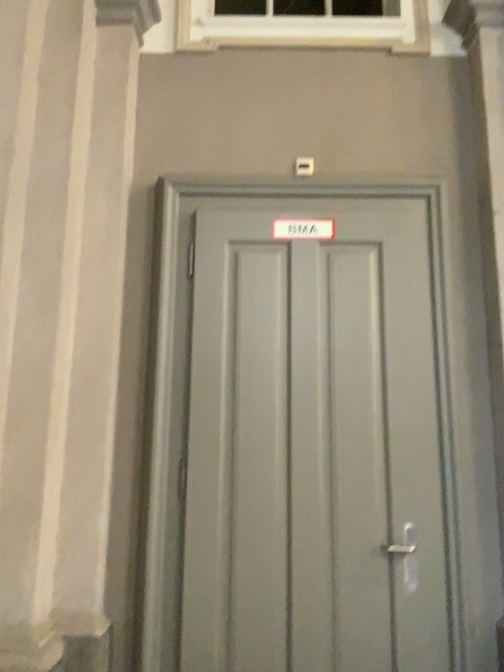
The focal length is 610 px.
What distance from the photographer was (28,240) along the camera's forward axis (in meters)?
2.57

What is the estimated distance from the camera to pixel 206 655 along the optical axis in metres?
2.49

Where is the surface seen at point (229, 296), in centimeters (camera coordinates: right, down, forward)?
(-10, -18, 279)

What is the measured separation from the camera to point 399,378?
2.74 metres

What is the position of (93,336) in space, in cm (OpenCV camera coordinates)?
(-72, 0, 276)

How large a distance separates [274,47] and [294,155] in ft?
2.05

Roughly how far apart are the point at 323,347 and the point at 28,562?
4.91 feet

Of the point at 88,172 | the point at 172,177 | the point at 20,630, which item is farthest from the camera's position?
the point at 172,177

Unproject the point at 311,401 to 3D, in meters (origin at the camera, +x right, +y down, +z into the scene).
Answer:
(0.27, 0.29, 2.71)

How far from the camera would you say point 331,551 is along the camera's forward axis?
258 cm

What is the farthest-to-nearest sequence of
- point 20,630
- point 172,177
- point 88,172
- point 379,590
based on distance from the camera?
point 172,177 > point 88,172 > point 379,590 > point 20,630

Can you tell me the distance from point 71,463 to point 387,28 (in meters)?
2.70

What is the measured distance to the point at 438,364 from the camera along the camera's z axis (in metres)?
2.80

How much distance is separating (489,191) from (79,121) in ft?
6.37

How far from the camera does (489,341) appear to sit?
9.34 ft

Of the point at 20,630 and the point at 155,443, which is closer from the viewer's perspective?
the point at 20,630

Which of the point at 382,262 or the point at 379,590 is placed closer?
the point at 379,590

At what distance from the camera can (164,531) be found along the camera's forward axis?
262 cm

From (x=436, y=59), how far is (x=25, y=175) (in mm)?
2173

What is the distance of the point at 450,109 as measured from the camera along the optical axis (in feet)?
10.3

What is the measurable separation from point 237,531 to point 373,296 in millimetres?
1212

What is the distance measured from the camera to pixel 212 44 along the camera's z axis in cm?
319

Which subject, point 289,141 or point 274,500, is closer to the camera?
point 274,500
